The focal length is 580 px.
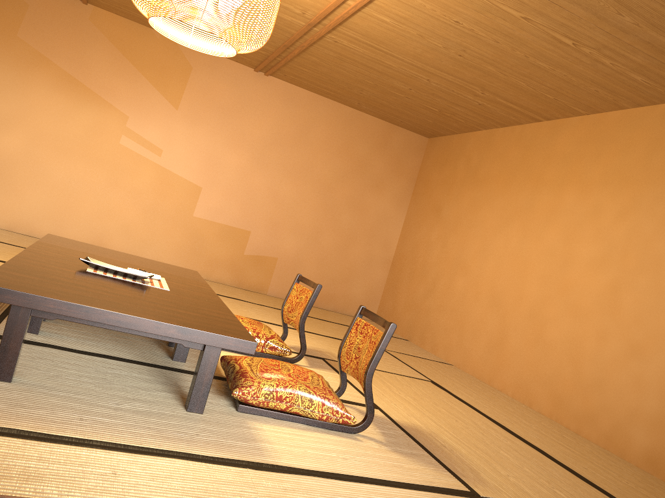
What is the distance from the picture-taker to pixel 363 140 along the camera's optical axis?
7.19 meters

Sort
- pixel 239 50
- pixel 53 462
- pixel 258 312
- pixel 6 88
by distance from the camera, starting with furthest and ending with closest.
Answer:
pixel 6 88 > pixel 258 312 > pixel 239 50 > pixel 53 462

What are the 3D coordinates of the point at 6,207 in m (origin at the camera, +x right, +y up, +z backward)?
(-3.37, 0.55, -5.95)

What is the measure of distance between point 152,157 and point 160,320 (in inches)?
182

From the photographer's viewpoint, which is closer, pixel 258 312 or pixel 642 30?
pixel 642 30

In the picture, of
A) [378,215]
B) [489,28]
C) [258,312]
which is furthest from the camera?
[378,215]

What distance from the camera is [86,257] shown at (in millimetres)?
3212

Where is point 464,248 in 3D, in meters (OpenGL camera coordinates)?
(1.39, 0.13, -6.10)

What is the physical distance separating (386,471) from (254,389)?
644mm

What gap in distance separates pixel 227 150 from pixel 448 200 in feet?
8.57

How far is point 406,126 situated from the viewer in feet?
23.6

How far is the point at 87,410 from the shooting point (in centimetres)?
204

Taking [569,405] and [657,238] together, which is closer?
[657,238]

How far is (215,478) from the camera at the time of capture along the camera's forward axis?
1.81 metres

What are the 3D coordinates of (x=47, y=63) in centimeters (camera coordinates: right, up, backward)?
(-293, 203, -591)

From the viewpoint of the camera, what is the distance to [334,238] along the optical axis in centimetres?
722

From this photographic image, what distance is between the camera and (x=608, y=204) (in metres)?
4.47

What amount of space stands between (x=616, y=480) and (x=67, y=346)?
9.78 ft

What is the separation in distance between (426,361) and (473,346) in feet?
1.55

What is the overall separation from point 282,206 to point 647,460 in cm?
462

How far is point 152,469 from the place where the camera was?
1.75 metres

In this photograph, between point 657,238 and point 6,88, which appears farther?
point 6,88

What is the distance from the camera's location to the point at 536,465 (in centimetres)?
302
